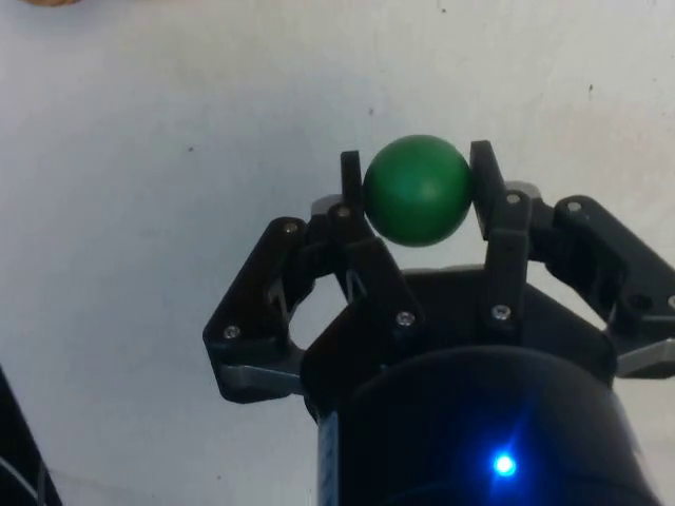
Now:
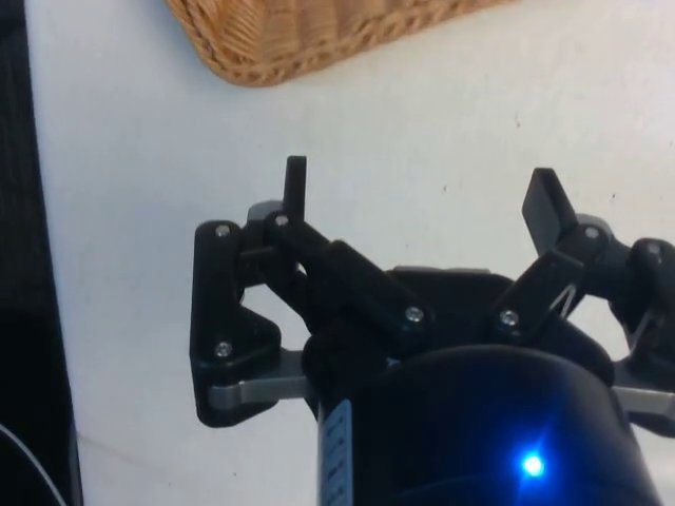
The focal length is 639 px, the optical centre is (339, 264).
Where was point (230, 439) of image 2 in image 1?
[199, 448]
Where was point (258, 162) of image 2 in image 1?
[134, 124]
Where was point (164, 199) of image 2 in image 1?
[42, 186]
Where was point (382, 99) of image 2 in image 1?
[256, 20]
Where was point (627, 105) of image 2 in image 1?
out of view
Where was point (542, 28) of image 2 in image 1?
out of view
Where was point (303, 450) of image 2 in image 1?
[282, 453]
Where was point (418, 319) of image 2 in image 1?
moved
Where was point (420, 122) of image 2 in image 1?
[311, 42]
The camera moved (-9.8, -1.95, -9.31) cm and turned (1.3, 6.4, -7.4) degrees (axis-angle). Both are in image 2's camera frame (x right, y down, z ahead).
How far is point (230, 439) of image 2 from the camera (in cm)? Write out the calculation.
In image 1: (199, 448)
Lens distortion: small
Without the rotation = (199, 448) rotated by (-1.3, -6.4, 7.4) degrees = (96, 445)
Shift in x = 96 − 230 = -134 px
Pixels from centre = 96 − 339 = -243 px
Depth = (focal length × move right − pixels from centre × move ahead) / shift = (639 × (-9.8) − (-243) × (-9.31)) / (-134) = (-6262.2 − 2262.33) / (-134) = -8524.53 / (-134) = 63.6 cm
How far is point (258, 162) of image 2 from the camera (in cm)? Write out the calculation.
In image 1: (134, 124)
Lens distortion: small
Without the rotation = (134, 124) rotated by (-1.3, -6.4, 7.4) degrees = (74, 103)
Shift in x = 74 − 258 = -184 px
Pixels from centre = 74 − 339 = -265 px
Depth = (focal length × move right − pixels from centre × move ahead) / shift = (639 × (-9.8) − (-265) × (-9.31)) / (-184) = (-6262.2 − 2467.15) / (-184) = -8729.35 / (-184) = 47.4 cm
